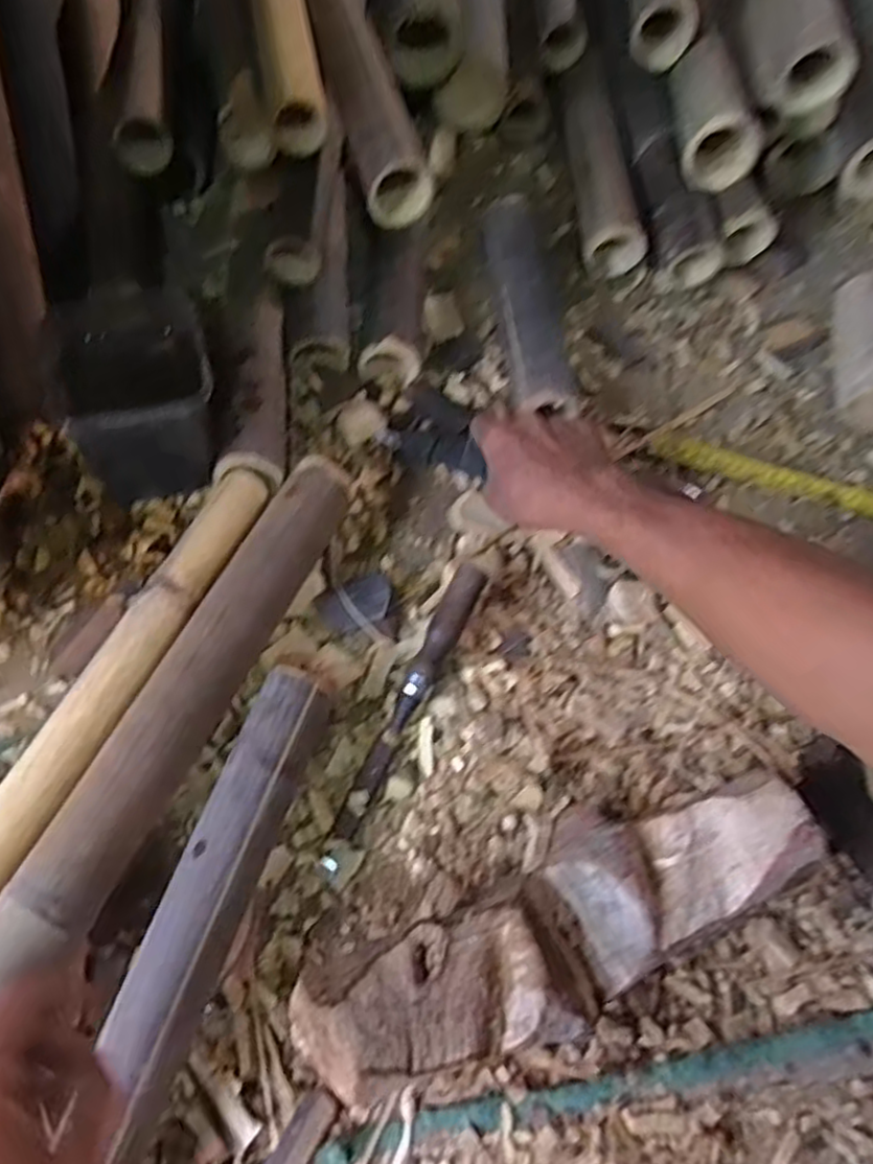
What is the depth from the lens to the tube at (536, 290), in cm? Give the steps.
Edges: (506, 196), (550, 411)
Physical size parallel to the image plane ≈ 20.5 cm
Apparent size = √((550 - 506)² + (411 - 196)²) = 219 px
Focal length ≈ 740 px
Depth = focal length × physical size / apparent size = 740 × 20.5 / 219 = 69.3 cm
